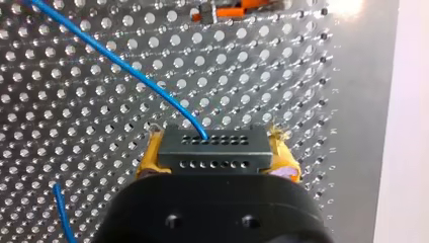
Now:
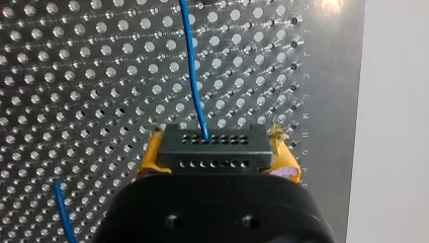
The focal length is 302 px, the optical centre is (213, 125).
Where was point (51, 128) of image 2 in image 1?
[57, 124]
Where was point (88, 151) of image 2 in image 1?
[93, 148]
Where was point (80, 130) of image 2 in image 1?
[86, 126]
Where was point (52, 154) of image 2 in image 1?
[58, 151]
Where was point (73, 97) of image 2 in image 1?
[79, 93]
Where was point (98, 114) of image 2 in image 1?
[103, 111]
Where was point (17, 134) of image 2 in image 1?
[25, 130]
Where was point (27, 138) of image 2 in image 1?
[35, 134]
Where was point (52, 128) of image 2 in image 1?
[58, 124]
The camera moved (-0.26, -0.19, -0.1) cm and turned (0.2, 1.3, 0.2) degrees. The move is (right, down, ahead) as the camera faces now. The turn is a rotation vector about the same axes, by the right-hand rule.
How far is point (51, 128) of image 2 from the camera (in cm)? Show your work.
Same point in image 1: (57, 124)
Lens distortion: small
Without the rotation = (57, 124) rotated by (-0.2, -1.3, -0.2) degrees = (48, 126)
Disparity in x = 48 - 51 = -3 px, too small to triangulate
Estimated depth ≈ 31.3 cm
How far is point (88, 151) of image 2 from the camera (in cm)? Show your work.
Same point in image 1: (93, 148)
Lens distortion: small
Without the rotation = (93, 148) rotated by (-0.2, -1.3, -0.2) degrees = (85, 150)
Disparity in x = 85 - 88 = -3 px, too small to triangulate
Estimated depth ≈ 32.3 cm
